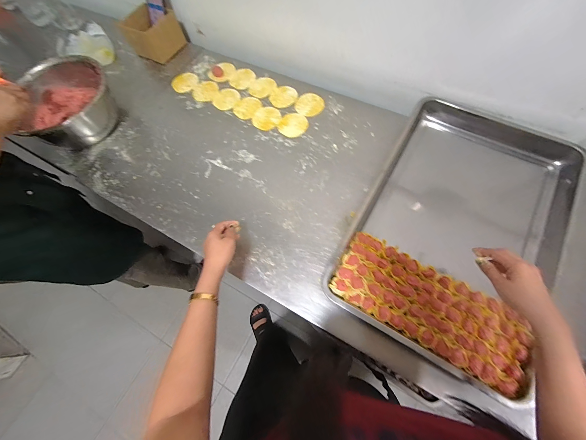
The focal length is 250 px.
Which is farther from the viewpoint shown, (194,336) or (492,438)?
(194,336)

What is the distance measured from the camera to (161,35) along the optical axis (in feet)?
2.651

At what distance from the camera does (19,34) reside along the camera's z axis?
1059mm

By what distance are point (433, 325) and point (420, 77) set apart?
60.7cm

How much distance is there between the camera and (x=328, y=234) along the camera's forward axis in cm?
57.8

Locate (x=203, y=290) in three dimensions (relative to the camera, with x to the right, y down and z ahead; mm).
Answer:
(-148, 117, 408)

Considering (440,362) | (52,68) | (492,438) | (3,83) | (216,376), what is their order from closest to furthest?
(492,438) < (440,362) < (3,83) < (52,68) < (216,376)

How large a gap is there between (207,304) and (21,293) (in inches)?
54.91

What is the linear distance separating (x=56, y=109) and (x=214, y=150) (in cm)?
47.2

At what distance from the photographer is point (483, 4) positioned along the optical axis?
498 mm

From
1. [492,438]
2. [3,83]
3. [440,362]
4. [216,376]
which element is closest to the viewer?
[492,438]

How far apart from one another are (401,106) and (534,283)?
0.548 meters

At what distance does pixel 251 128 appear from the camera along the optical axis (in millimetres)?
712

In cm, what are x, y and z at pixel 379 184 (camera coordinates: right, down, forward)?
(19.5, -8.0, 55.7)

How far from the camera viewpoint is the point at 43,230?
0.606m

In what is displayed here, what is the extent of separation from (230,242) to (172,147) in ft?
1.325

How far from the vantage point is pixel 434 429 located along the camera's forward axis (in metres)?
0.204

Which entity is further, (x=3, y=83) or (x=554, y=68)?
(x=3, y=83)

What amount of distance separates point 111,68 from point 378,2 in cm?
86.5

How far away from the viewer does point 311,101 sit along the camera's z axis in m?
0.733

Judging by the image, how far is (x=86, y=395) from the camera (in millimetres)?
1250

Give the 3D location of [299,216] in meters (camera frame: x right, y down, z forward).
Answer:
(0.016, -0.008, 0.595)

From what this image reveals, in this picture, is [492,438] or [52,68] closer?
[492,438]
